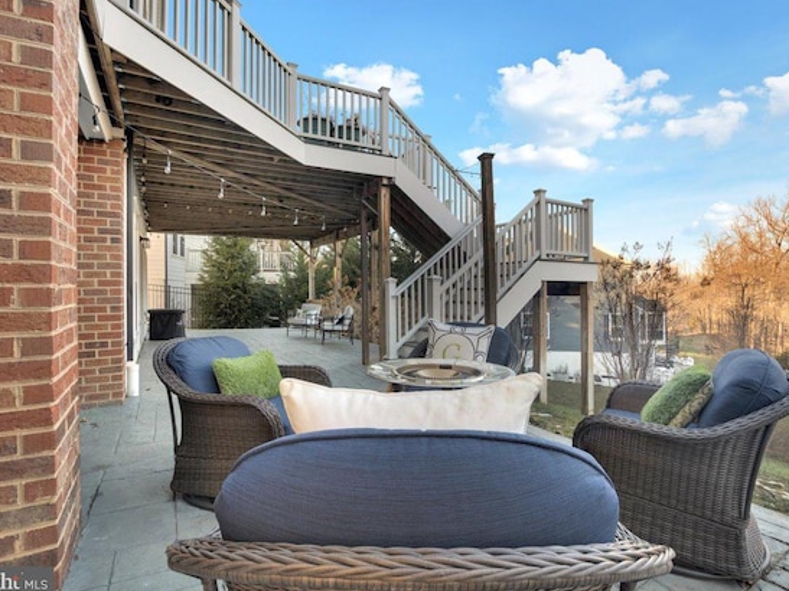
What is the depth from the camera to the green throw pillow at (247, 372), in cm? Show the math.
Edge pixels: (213, 374), (281, 374)
Real size across the line of sight ≈ 37.1 cm
Size in the image = 281 - 213 = 68 px
Focal length ≈ 450 px
Depth = focal length * real size / size in the image = 450 * 37.1 / 68 = 245.5 cm
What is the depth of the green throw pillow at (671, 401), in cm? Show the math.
Edge pixels: (648, 423), (706, 370)
Real size across the line of sight ≈ 34.0 cm
Size in the image = sqrt((706 - 648)^2 + (423 - 370)^2) = 79 px
Depth = focal length * real size / size in the image = 450 * 34.0 / 79 = 193.7 cm
